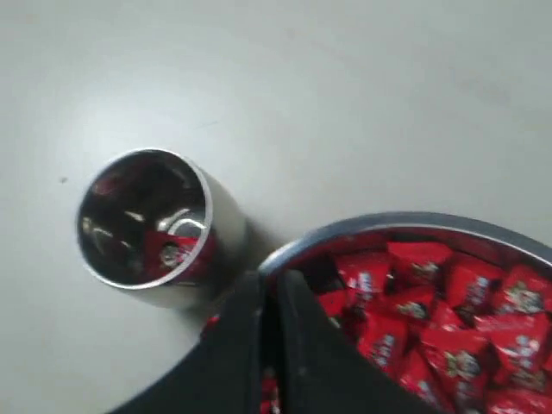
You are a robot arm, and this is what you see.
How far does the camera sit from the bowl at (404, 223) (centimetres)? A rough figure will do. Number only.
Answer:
21
